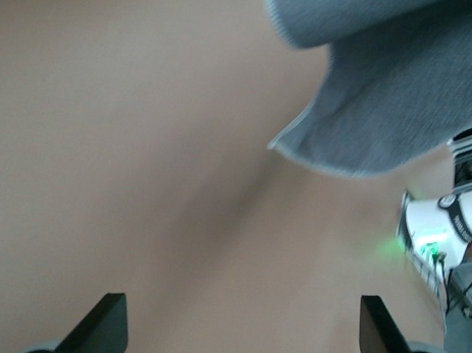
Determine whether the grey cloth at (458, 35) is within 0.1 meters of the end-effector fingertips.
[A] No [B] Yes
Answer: A
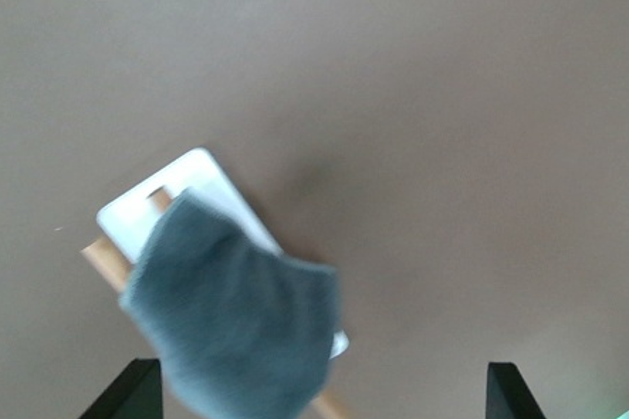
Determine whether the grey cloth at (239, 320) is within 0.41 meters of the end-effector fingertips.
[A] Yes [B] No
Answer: A
